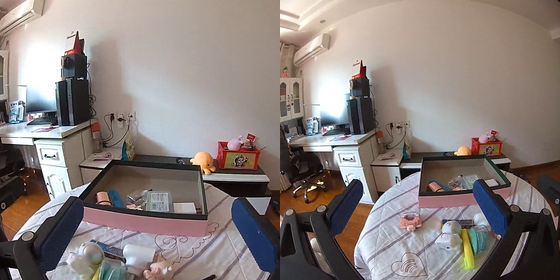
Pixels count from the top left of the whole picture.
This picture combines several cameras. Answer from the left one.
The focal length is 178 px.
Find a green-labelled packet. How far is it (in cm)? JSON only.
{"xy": [159, 202], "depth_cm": 39.1}
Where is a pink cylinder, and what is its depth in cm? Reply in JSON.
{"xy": [103, 198], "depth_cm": 38.7}
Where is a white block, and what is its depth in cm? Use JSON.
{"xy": [184, 207], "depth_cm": 38.2}
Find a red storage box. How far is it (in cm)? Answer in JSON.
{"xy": [239, 158], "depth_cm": 128.8}
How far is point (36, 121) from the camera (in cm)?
151.2
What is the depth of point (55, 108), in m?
1.46
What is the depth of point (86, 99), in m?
1.42
